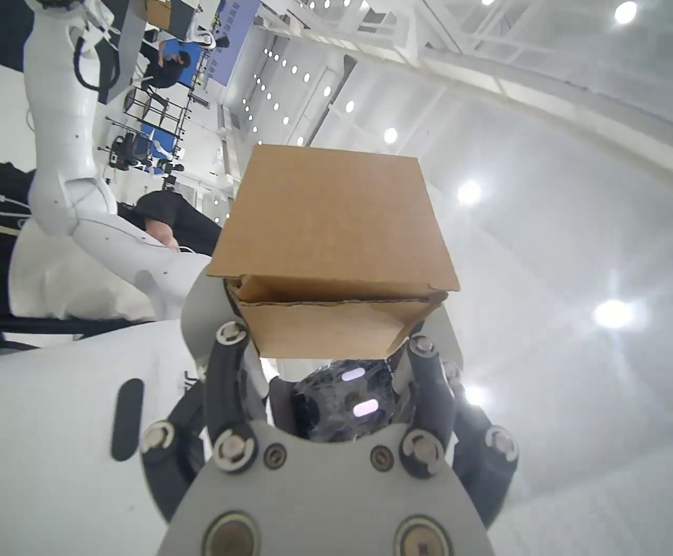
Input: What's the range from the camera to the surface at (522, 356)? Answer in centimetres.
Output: approx. 374 centimetres
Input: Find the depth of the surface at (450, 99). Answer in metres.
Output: approx. 4.91 metres
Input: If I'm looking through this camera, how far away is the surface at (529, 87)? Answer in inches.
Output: approx. 139 inches
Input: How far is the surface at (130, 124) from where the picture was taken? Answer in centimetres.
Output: approx. 516 centimetres
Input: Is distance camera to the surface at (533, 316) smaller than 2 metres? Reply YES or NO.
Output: NO
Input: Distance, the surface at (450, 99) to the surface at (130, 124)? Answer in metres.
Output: approx. 6.80 metres
